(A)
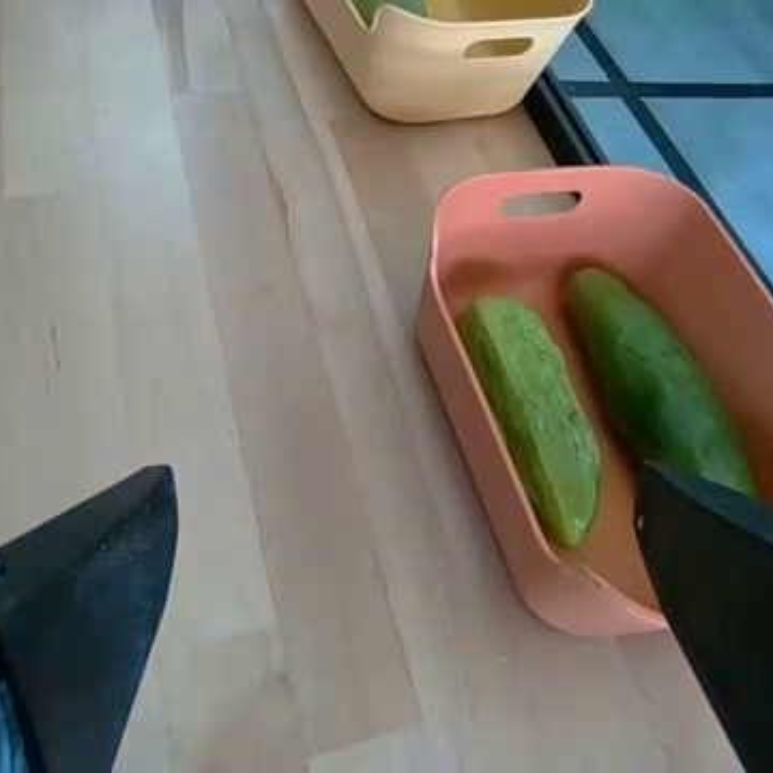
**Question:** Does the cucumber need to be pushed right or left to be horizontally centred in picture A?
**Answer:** Left

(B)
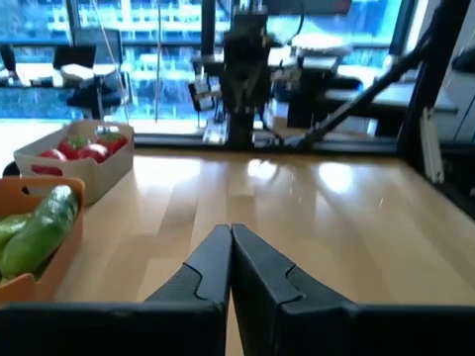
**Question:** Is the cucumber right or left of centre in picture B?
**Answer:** Left

